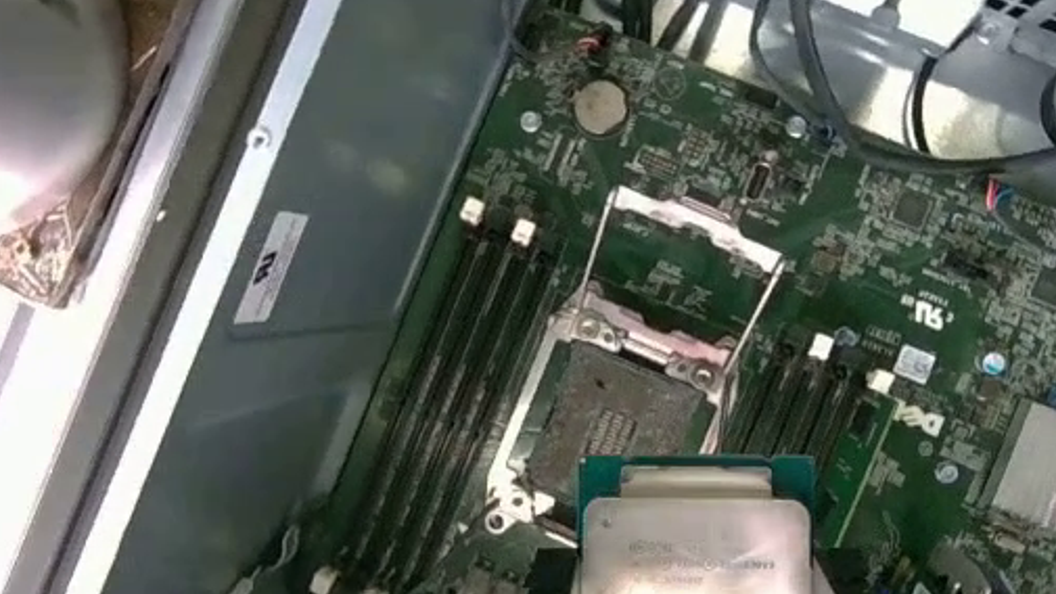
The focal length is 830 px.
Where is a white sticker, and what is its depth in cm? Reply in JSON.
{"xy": [285, 235], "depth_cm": 20.9}
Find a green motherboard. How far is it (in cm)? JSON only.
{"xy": [1011, 410], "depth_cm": 30.7}
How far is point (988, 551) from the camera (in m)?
0.306
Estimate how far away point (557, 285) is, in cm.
31.6
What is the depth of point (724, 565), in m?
0.155
